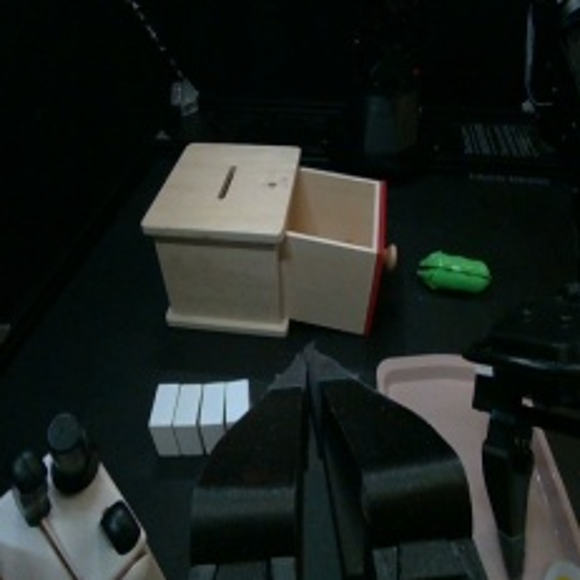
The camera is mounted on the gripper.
From the image, estimate how long the green pepper really is. Tell me briefly.

Best guess, 0.089m.

Please report the distance between the lens and the green pepper. Tell me briefly.

Roughly 0.518m.

